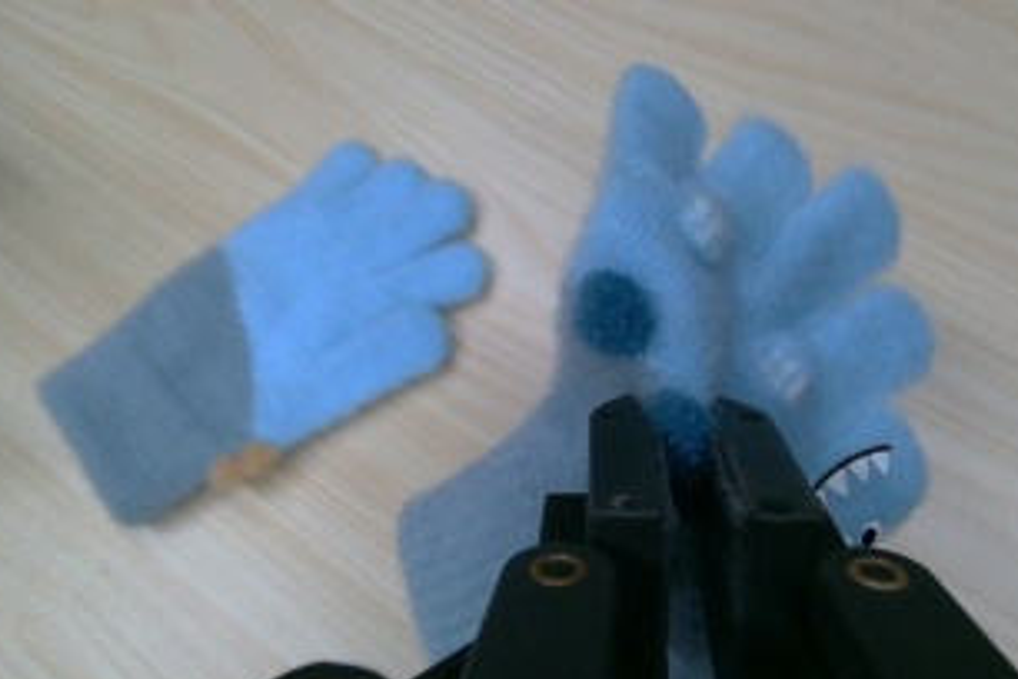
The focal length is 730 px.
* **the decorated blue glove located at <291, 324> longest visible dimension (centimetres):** 13.6
